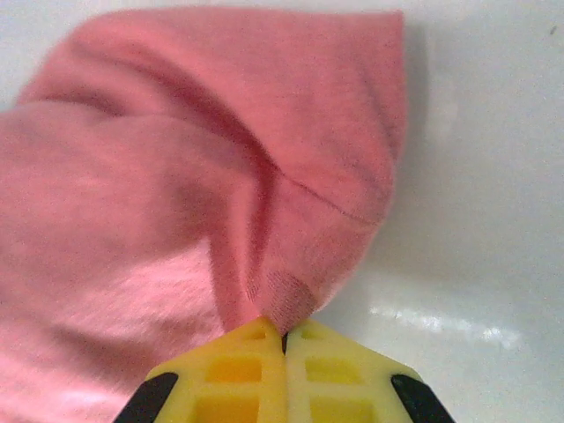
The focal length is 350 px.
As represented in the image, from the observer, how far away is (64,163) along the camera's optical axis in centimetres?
11.9

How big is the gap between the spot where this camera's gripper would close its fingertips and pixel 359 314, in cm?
2.9

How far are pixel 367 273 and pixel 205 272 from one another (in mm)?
52

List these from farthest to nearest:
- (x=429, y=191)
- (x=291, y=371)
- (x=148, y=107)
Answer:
(x=148, y=107) → (x=429, y=191) → (x=291, y=371)

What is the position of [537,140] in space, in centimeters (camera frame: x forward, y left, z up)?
(7.3, -5.5, 1.5)

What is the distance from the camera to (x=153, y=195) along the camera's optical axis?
109 millimetres

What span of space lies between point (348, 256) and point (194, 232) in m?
0.05

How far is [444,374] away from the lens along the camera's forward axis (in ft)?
0.34

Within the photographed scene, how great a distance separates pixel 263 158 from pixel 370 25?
0.144 feet

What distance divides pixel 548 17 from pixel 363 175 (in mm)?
47

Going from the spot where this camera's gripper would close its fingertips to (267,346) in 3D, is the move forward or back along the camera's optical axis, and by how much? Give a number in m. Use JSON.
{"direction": "back", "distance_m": 0.021}

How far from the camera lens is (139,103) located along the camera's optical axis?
10.9cm

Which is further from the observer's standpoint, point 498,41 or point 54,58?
point 54,58

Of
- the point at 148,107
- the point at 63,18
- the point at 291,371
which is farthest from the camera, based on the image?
the point at 63,18

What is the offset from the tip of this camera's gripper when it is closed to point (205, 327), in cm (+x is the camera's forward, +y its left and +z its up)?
(2.4, 2.7, -0.6)

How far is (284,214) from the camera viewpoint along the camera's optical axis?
0.324 feet

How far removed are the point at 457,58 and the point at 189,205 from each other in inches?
3.21

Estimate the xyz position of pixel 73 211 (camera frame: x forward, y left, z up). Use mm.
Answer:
(122, 73, 0)

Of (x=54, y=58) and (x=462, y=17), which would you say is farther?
(x=54, y=58)

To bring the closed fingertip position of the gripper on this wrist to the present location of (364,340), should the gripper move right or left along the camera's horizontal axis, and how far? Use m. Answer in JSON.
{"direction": "right", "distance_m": 0.026}

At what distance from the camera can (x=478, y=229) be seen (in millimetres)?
85

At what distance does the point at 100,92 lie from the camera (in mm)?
114

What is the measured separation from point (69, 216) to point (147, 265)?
0.04m

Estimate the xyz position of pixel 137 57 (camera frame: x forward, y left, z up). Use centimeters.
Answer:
(10.6, 4.4, 4.8)

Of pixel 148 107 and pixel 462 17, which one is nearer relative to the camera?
pixel 462 17

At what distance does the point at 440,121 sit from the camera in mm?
81

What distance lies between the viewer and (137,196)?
0.365 ft
